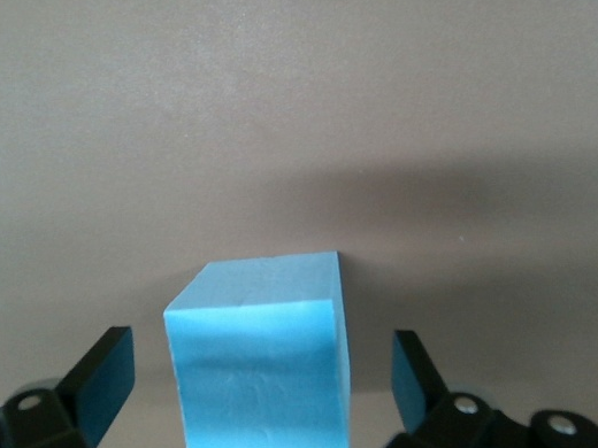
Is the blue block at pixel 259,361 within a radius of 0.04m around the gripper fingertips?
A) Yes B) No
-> A
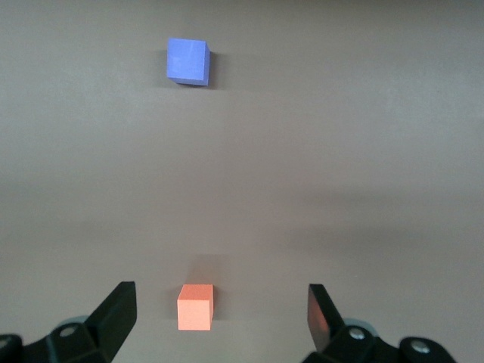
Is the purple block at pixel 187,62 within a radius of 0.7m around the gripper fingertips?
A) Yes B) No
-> A
